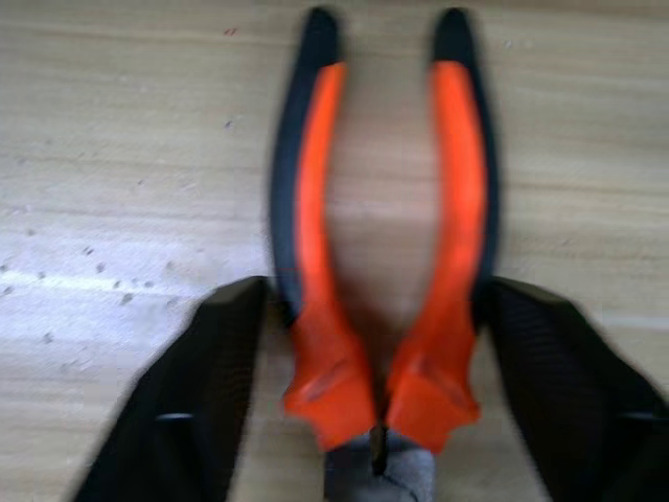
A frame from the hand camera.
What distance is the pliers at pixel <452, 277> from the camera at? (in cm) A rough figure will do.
about 9cm
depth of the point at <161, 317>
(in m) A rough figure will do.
about 0.11m
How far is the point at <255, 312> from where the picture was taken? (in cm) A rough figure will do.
about 9cm
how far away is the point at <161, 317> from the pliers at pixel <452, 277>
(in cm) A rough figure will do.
about 7cm
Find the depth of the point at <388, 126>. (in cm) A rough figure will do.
about 11cm
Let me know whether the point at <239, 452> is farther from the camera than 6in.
no
